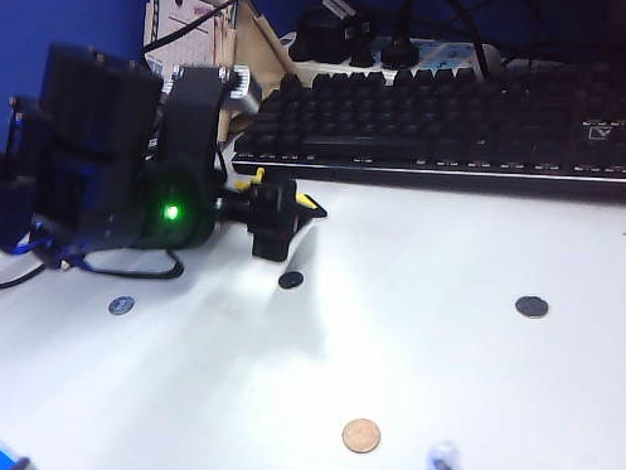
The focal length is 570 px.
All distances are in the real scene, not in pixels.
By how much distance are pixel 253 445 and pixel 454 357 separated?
0.415 ft

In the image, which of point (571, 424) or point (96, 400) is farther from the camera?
point (96, 400)

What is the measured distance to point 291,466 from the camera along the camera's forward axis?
302 millimetres

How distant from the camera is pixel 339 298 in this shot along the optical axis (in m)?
0.40

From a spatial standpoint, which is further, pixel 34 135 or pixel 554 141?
pixel 554 141

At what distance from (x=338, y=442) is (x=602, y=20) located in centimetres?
47.3

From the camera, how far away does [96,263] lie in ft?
1.56

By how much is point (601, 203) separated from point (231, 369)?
0.29 m

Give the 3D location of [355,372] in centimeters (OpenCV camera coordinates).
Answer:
(2.6, 8.2, 34.4)

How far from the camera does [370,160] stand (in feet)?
1.60

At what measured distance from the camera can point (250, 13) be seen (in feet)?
1.80

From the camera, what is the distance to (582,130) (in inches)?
17.27

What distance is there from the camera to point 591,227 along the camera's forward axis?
1.345 feet

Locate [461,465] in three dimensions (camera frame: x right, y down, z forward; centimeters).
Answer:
(7.4, 11.5, 28.9)

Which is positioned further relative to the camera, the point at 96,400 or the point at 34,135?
the point at 96,400

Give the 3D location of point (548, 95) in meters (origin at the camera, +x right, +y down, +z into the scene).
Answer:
(0.189, -0.112, 0.473)

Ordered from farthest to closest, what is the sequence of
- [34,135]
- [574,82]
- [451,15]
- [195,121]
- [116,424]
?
[451,15]
[574,82]
[195,121]
[116,424]
[34,135]

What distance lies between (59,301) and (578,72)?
457 millimetres

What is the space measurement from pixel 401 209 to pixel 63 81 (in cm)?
27.1

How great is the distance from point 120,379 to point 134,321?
5.2 cm

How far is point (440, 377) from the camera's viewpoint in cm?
33.2

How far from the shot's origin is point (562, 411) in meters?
0.30

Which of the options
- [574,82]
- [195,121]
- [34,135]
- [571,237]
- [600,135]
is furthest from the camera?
[574,82]
